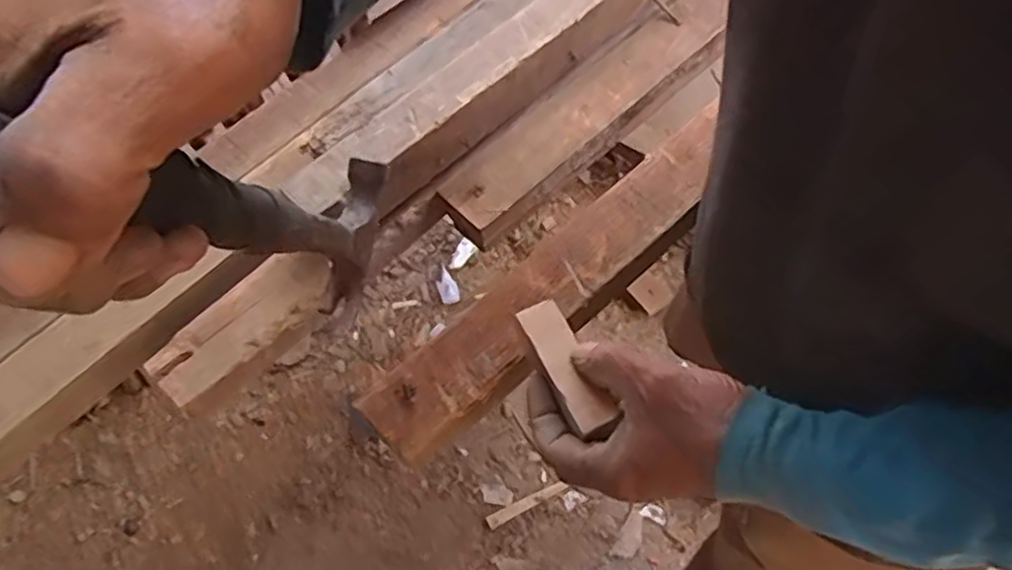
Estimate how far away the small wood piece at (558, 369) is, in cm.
42.2
